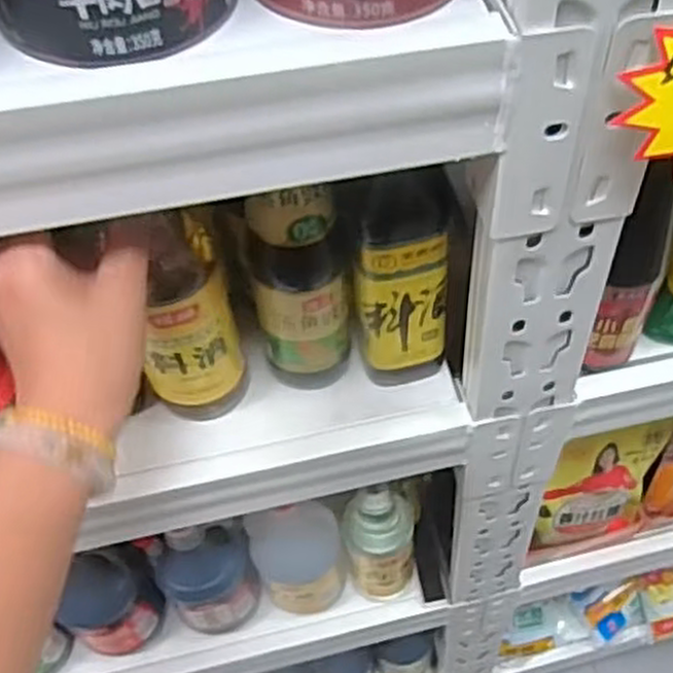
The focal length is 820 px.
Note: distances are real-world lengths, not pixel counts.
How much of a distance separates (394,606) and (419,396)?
15.19 inches

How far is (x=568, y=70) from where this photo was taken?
34.6cm

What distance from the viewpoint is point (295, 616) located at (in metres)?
0.89

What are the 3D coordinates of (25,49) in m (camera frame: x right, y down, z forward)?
(-0.120, -0.112, 0.347)

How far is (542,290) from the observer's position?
0.47 meters

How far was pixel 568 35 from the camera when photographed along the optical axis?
0.33 metres

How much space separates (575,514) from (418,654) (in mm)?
463

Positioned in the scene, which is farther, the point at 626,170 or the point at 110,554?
the point at 110,554

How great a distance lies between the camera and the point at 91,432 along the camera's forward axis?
378 mm

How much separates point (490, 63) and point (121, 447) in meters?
0.39

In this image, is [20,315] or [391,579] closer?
[20,315]

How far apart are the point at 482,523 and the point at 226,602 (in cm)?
27.5

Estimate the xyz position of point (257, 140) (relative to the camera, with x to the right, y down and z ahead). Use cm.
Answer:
(-3.1, -8.3, 36.2)

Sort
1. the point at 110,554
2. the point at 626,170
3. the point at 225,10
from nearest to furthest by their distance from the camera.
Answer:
the point at 225,10 < the point at 626,170 < the point at 110,554

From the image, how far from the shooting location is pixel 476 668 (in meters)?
1.12

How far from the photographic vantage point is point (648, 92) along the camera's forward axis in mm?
348

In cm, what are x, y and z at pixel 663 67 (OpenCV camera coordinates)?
(14.1, -11.5, 34.2)

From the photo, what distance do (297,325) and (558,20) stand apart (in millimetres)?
270

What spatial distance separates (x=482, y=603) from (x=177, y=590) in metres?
0.33

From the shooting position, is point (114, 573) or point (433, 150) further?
point (114, 573)

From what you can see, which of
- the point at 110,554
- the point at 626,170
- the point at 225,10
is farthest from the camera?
the point at 110,554

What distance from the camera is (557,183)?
397 mm

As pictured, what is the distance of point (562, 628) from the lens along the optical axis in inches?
47.31
